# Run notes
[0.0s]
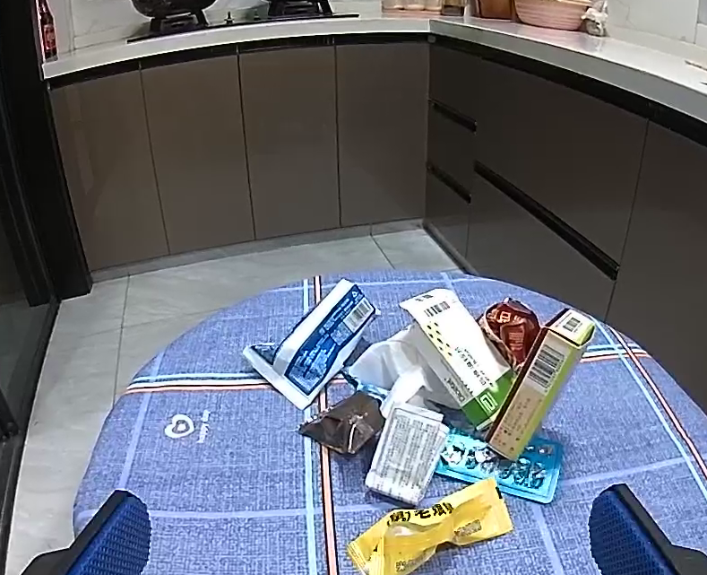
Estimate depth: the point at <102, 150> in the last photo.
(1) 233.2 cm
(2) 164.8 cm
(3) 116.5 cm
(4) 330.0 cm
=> (2) 164.8 cm
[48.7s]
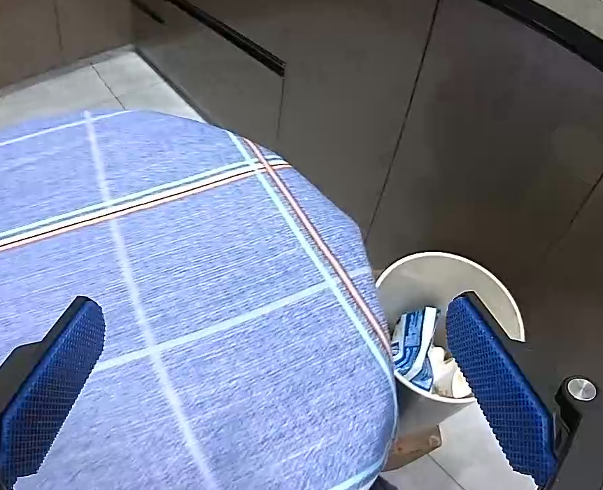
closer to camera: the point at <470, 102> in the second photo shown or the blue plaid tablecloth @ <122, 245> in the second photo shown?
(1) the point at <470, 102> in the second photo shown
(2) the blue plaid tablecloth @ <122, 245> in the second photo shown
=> (2) the blue plaid tablecloth @ <122, 245> in the second photo shown
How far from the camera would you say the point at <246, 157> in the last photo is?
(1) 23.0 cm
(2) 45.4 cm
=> (2) 45.4 cm
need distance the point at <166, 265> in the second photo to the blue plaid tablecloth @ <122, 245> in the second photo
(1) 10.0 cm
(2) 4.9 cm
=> (2) 4.9 cm
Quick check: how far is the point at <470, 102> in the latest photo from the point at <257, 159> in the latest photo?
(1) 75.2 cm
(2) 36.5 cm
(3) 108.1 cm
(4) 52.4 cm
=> (2) 36.5 cm
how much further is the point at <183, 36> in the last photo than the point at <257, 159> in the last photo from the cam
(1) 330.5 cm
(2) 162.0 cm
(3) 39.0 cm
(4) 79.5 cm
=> (4) 79.5 cm
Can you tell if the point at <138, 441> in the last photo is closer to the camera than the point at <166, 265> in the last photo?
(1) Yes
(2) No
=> (1) Yes
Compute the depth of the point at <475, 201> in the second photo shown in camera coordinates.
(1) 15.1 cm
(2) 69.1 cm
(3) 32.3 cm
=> (2) 69.1 cm
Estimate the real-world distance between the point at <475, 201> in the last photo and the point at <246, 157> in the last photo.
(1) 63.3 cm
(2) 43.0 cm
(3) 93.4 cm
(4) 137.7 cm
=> (2) 43.0 cm
